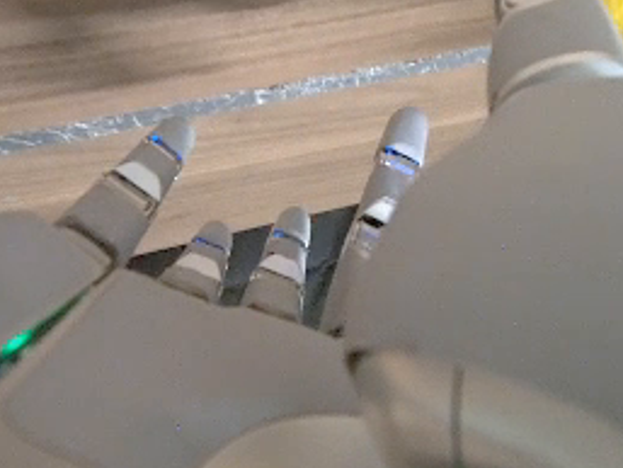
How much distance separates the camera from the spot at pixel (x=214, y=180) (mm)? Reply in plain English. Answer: The z-distance from the camera to the spot at pixel (x=214, y=180) is 385mm.
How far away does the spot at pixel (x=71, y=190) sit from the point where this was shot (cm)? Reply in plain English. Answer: The distance between the lens and the spot at pixel (x=71, y=190) is 32.9cm.
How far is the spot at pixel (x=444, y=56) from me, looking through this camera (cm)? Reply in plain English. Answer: The depth of the spot at pixel (x=444, y=56) is 30.5cm.
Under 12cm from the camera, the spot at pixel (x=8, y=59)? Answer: no
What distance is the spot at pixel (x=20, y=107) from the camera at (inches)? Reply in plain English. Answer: The z-distance from the camera to the spot at pixel (x=20, y=107) is 9.2in.
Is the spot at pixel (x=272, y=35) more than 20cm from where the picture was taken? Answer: yes
